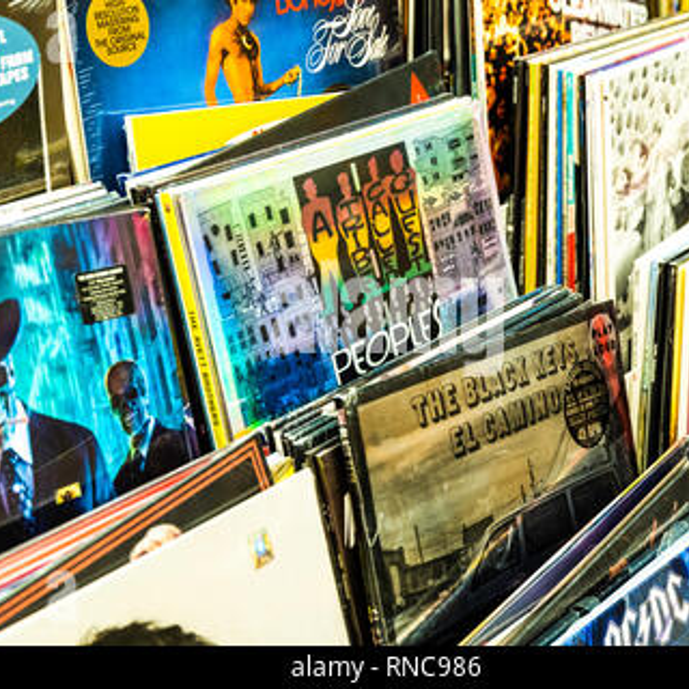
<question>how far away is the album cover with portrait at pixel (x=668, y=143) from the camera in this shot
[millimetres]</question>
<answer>1998 mm</answer>
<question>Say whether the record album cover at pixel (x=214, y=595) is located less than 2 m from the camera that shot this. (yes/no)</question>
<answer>Yes</answer>
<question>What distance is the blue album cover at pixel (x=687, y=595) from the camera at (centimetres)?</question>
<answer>164.3 cm</answer>
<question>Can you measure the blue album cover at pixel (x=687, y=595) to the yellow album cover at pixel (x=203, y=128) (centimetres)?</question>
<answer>63.5 cm</answer>
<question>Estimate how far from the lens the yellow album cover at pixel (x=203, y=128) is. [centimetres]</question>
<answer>171.4 cm</answer>
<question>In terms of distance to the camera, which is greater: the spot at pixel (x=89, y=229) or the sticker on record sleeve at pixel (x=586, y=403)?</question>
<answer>The sticker on record sleeve at pixel (x=586, y=403)</answer>
